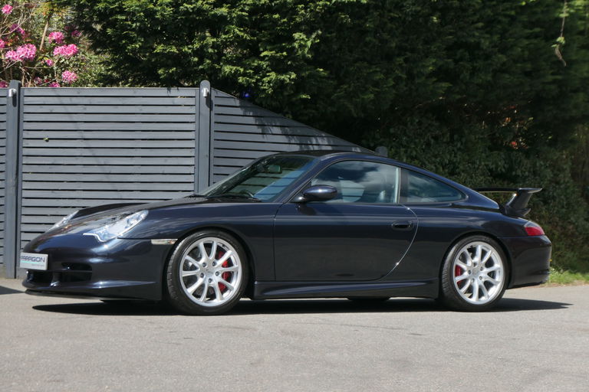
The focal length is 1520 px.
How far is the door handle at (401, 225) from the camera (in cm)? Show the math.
Endpoints: (391, 225), (413, 225)
Actual size ≈ 16.9 cm
Size in the image = 413 − 391 = 22 px
Distance = focal length × actual size ÷ size in the image = 1520 × 16.9 ÷ 22 = 1167.6 cm
